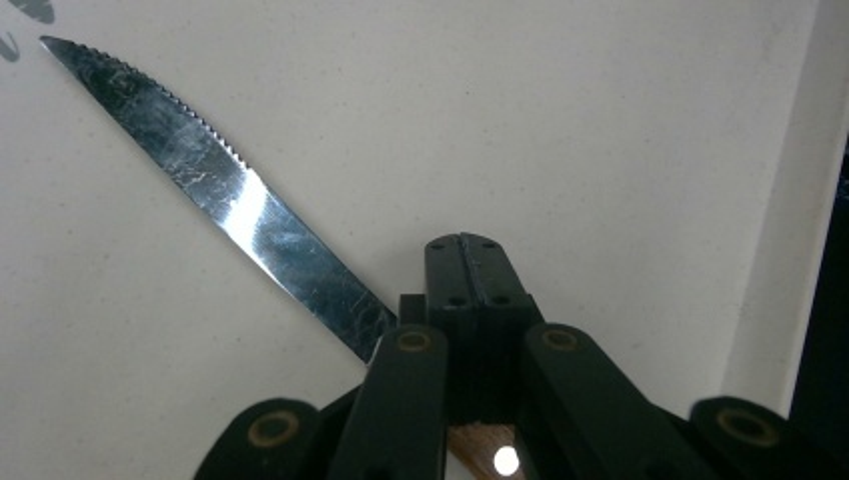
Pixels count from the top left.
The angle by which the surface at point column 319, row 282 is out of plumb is 89 degrees.
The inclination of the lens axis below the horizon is 75 degrees.
